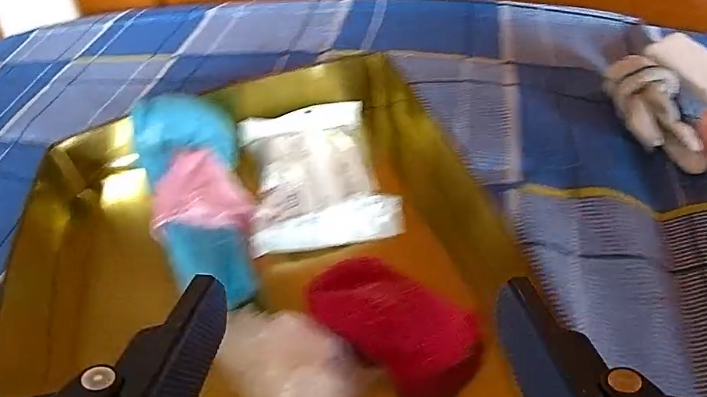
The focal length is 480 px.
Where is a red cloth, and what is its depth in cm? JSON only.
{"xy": [395, 327], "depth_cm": 20.4}
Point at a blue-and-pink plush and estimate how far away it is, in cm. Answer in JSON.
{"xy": [196, 185], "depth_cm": 25.3}
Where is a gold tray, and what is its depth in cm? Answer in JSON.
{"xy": [69, 312], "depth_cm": 25.5}
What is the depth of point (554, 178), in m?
0.298
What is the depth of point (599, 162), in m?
0.305
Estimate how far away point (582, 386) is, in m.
0.072
